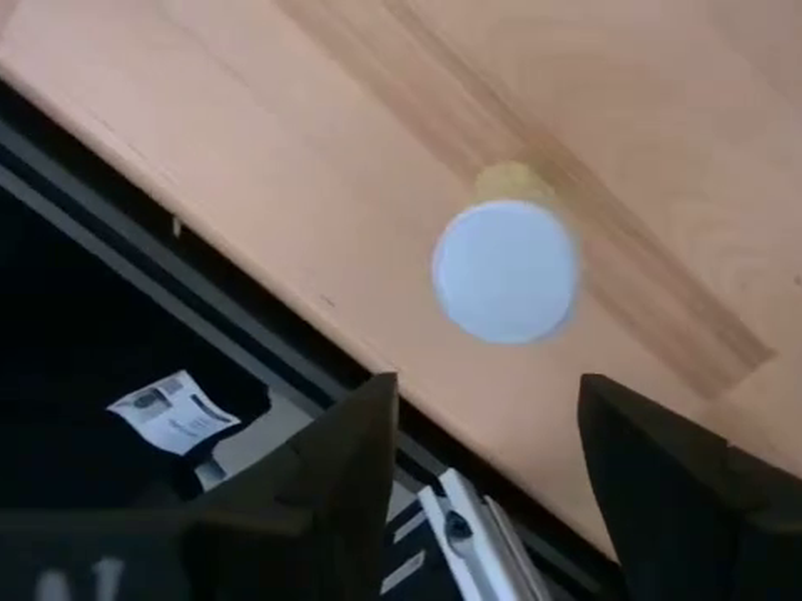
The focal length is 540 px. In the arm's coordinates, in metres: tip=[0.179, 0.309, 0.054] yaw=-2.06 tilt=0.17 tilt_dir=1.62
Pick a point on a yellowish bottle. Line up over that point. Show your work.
Yellowish bottle: pixel (508, 269)
Going straight down, the gripper lands at: (508, 273)
Offset right in the picture: about 0.001 m
Offset up in the picture: about 0.028 m
Picture right, in the arm's axes = (cos(yaw), sin(yaw)) = (cos(-2.06), sin(-2.06)) = (-0.470, -0.883)
Picture up, in the arm's axes = (-sin(yaw), cos(yaw)) = (0.883, -0.470)
Move = offset right * picture right + offset up * picture up = 0.001 * (-0.470, -0.883) + 0.028 * (0.883, -0.470) = (0.024, -0.014) m
Target = tip + move = (0.179, 0.309) + (0.024, -0.014) = (0.203, 0.295) m
Distance to move = sqrt(0.024^2 + (-0.014)^2) = 0.028 m
Lined up before the move (within 0.02 m)? 0.028 >= 0.02, so no
